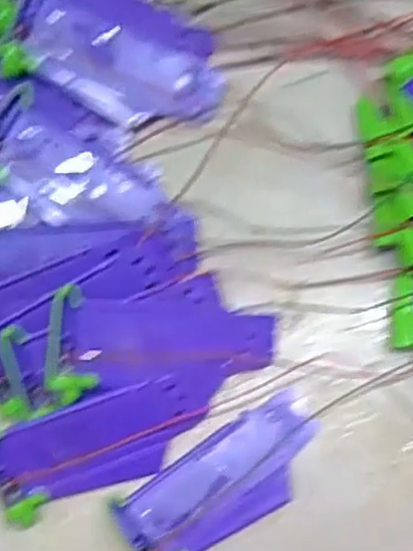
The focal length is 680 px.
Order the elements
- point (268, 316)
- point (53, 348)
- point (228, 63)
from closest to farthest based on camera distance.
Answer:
point (53, 348)
point (268, 316)
point (228, 63)

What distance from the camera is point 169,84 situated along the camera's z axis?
301 mm

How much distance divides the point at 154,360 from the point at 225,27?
0.494ft

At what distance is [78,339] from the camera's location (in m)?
0.26

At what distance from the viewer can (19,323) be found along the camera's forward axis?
0.848ft

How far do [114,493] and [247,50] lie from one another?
19.6 centimetres

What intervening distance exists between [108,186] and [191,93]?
0.05 meters

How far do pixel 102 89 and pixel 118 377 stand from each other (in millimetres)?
123

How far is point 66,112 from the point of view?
0.29 metres

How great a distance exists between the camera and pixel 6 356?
10.10 inches

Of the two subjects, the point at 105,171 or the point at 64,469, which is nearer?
the point at 64,469

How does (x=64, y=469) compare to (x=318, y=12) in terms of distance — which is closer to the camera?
(x=64, y=469)

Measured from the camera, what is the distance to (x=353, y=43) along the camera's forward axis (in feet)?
1.03

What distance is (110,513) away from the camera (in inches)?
10.13

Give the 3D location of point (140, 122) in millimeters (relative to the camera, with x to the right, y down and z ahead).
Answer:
(-29, -63, 300)

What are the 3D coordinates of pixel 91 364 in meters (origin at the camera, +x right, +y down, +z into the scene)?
(-0.044, 0.034, 0.259)

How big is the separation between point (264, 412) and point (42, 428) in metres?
0.09

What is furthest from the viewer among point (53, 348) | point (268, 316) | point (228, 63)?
point (228, 63)

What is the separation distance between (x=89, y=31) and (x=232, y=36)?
0.203ft

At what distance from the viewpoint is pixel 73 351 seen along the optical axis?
0.26 meters

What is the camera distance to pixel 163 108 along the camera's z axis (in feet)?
0.99

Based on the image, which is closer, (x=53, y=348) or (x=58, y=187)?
(x=53, y=348)

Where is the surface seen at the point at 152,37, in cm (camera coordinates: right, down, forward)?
(-2.4, -9.8, 30.5)
